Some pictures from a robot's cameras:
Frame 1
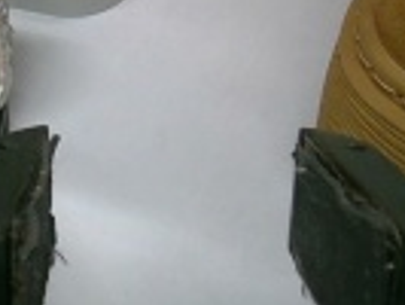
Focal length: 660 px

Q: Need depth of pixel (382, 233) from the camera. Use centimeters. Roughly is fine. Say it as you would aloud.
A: Eight centimetres.
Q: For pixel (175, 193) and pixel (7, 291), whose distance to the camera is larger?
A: Pixel (175, 193).
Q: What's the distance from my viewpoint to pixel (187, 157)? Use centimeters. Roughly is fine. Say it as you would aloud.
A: Twenty centimetres.
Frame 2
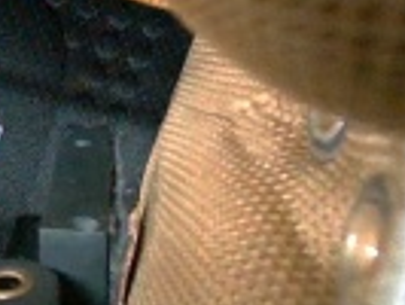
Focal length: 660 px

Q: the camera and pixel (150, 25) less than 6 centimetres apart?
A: No.
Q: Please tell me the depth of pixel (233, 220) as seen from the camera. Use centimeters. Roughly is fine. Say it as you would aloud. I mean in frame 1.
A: Nineteen centimetres.
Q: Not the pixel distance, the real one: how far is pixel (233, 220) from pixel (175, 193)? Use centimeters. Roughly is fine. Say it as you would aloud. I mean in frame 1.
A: Two centimetres.
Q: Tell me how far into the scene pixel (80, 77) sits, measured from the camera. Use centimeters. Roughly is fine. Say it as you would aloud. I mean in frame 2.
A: Fourteen centimetres.
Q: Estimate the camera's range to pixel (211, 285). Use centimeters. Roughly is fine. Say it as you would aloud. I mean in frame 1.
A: Seventeen centimetres.
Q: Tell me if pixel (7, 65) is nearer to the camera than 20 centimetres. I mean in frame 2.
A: Yes.
